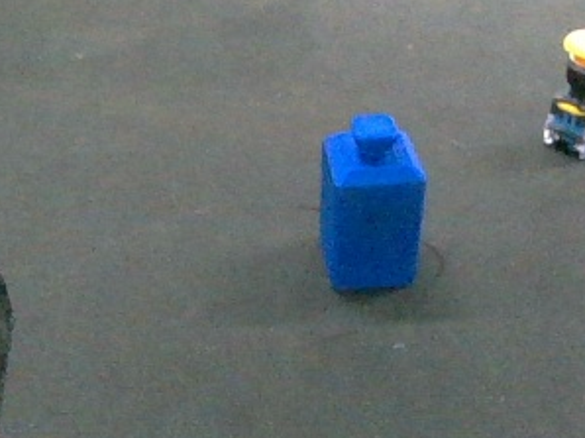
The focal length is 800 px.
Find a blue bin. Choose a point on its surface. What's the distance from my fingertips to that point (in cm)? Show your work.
Where the fingertips would meet: pixel (328, 305), depth ≈ 10.0 cm
Blue bin: pixel (370, 169), depth ≈ 39.3 cm
Forward = object depth − fingertip depth = 39.3 − 10.0 = 29.3 cm
Right of the fingertips ≈ 4.6 cm
Down from the fingertips ≈ -0.1 cm
Total distance = √(forward² + right² + down²) = √(29.3² + 4.6² + (-0.1)²) = 29.7 cm
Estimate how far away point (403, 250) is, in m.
0.411
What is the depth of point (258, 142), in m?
0.555
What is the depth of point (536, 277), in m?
0.431
